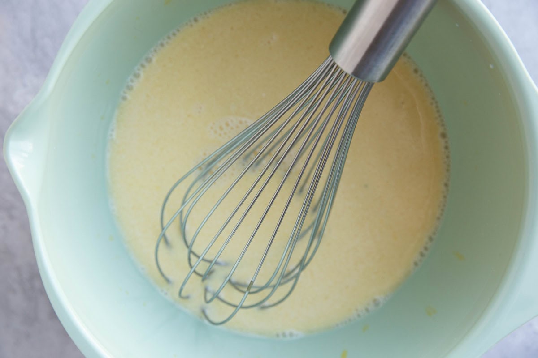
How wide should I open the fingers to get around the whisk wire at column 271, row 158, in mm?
66 mm
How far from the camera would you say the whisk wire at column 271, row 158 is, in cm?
44.4 cm
